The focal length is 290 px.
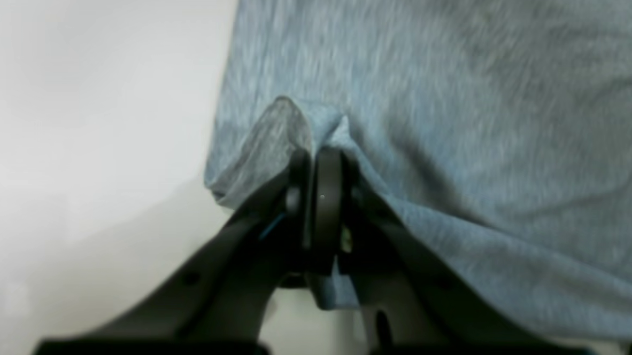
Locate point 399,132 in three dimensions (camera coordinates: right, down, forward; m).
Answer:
(0.050, -0.027, 0.174)

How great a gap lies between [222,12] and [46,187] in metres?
0.14

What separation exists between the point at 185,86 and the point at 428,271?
0.17 m

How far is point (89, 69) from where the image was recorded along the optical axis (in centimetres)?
15.7

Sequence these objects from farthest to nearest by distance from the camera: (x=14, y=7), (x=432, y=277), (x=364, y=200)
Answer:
(x=14, y=7), (x=364, y=200), (x=432, y=277)

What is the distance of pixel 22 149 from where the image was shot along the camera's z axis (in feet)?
0.49

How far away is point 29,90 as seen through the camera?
0.490 feet

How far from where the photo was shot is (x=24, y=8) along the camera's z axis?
14.6 centimetres

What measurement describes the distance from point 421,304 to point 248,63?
16.0cm

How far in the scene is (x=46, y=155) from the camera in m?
0.15

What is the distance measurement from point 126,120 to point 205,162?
0.153ft

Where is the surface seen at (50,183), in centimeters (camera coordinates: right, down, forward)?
(-13.8, 0.3, 15.4)

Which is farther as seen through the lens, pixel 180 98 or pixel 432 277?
pixel 180 98

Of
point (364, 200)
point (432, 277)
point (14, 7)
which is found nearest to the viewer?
point (432, 277)

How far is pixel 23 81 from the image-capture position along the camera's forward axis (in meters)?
0.15

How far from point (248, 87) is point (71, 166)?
10.3cm

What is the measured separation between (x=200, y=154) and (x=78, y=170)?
6.2 cm

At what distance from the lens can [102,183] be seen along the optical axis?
0.16 metres

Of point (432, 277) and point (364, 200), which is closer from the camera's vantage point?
point (432, 277)

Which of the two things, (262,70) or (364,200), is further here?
(262,70)

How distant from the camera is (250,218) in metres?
0.09

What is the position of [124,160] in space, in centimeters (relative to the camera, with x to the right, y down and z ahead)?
(-10.6, -0.9, 16.4)

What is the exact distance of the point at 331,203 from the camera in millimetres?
92
